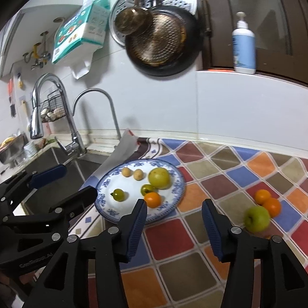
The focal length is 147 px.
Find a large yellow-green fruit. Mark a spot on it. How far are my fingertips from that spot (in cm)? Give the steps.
Where the fingertips would meet: pixel (175, 203), depth ≈ 12.9 cm
Large yellow-green fruit: pixel (159, 178), depth ≈ 30.9 cm
Forward = object depth - fingertip depth = 30.9 - 12.9 = 18.0 cm
Right of the fingertips ≈ -3.3 cm
Down from the fingertips ≈ -0.4 cm
Total distance = √(forward² + right² + down²) = √(18.0² + (-3.3)² + (-0.4)²) = 18.3 cm
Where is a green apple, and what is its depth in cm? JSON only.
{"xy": [257, 218], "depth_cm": 19.8}
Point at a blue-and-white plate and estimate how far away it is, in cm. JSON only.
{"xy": [179, 187], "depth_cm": 31.9}
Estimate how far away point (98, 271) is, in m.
0.04
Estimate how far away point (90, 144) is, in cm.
60.2
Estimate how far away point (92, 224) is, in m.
0.25
